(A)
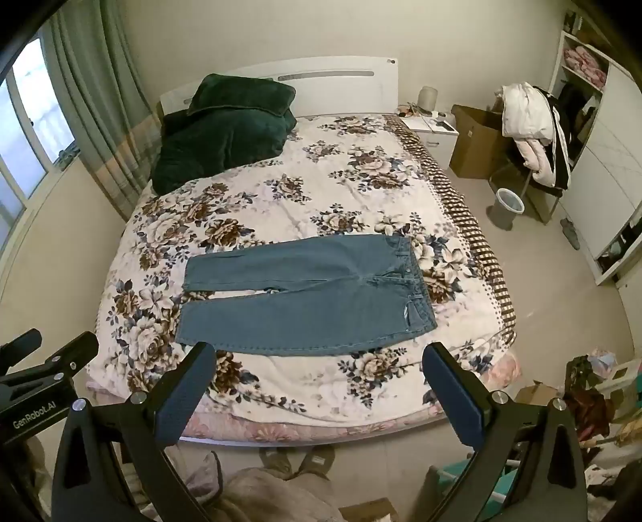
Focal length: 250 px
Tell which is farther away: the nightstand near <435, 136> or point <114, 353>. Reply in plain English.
The nightstand near <435, 136>, it's more distant.

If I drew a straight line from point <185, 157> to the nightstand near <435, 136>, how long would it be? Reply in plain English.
Roughly 170.6cm in a straight line.

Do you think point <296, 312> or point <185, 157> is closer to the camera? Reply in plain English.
That's point <296, 312>.

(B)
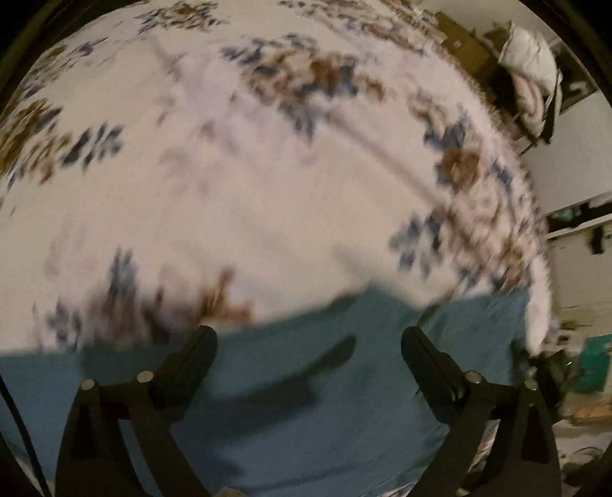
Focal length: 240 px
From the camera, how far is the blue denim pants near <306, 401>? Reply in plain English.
Its depth is about 15.2cm.

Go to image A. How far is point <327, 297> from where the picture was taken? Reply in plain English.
78.3cm or so.

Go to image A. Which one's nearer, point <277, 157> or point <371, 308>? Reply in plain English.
I'd say point <371, 308>.

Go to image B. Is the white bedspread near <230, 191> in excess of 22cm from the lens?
no

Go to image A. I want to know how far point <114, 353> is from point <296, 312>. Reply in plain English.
They're about 76.6cm apart.

